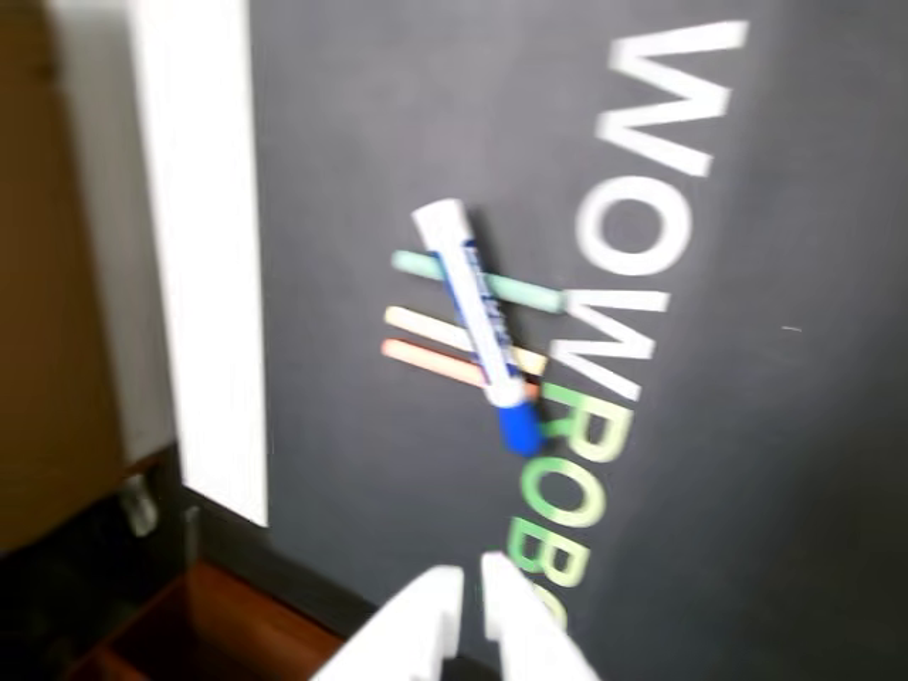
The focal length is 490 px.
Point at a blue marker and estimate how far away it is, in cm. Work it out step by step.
Position in the image: (481, 324)
Endpoints: (434, 202), (534, 453)
Size in pixels = sqrt((534 - 434)^2 + (453 - 202)^2) = 270 px
Real size ≈ 11.9 cm
Depth = focal length * real size / size in pixels = 490 * 11.9 / 270 = 21.6 cm
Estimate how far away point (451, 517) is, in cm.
28.7
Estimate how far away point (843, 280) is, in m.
0.176
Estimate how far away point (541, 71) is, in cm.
19.3
